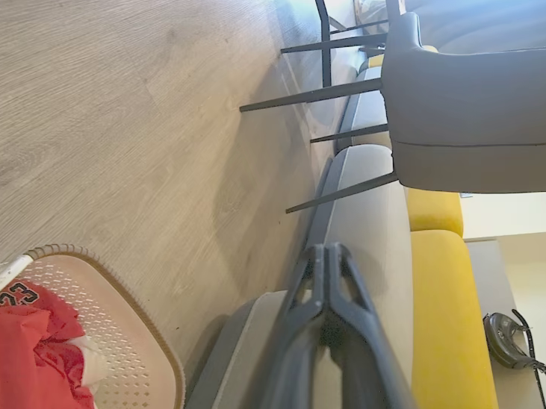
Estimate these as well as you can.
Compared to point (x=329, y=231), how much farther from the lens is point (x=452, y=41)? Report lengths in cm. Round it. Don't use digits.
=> One hundred seventy-five centimetres.
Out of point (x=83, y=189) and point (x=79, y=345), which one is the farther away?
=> Point (x=83, y=189).
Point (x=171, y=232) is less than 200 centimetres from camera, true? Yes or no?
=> Yes.
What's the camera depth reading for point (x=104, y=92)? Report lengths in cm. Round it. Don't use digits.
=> Sixty-five centimetres.
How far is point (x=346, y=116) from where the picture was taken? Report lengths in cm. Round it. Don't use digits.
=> Two hundred six centimetres.
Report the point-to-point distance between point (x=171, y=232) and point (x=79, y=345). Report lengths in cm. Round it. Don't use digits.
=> Twenty-nine centimetres.
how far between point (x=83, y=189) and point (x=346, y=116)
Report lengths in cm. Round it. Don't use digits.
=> One hundred sixty-nine centimetres.
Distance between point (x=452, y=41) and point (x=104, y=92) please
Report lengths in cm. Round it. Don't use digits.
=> Three hundred thirty centimetres.
